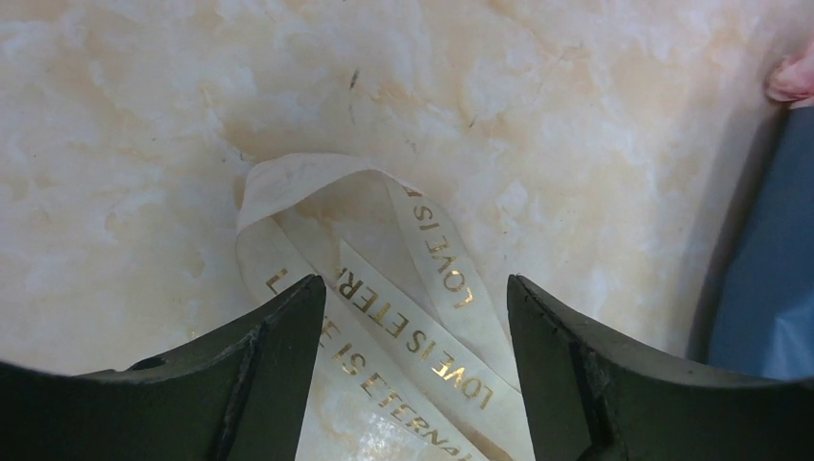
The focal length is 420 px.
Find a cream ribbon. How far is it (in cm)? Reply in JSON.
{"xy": [433, 372], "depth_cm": 17.8}
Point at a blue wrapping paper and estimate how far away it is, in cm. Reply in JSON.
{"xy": [761, 345], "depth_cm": 17.6}
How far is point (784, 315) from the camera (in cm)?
17.1
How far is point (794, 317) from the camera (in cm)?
16.9
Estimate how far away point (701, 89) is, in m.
0.24
